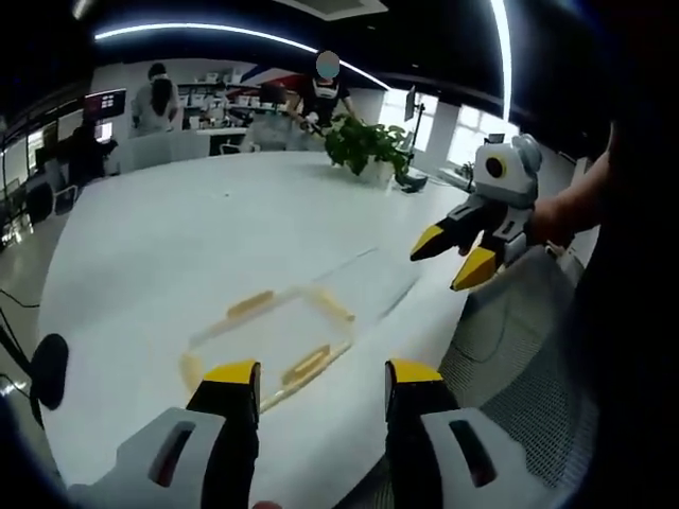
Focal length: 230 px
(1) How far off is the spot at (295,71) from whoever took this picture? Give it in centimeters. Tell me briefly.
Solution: The spot at (295,71) sits 434.3 cm from the camera.
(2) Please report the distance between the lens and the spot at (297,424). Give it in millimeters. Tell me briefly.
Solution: The depth of the spot at (297,424) is 156 mm.
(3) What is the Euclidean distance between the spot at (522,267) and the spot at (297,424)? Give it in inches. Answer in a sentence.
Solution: The 3D distance between the spot at (522,267) and the spot at (297,424) comes to 16.3 in.
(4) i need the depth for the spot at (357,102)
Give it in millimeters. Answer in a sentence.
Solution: In camera coordinates, the spot at (357,102) has a depth of 5333 mm.
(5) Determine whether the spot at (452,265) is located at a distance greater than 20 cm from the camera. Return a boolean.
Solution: True
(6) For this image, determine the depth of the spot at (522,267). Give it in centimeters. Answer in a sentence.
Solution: In camera coordinates, the spot at (522,267) has a depth of 29.3 cm.
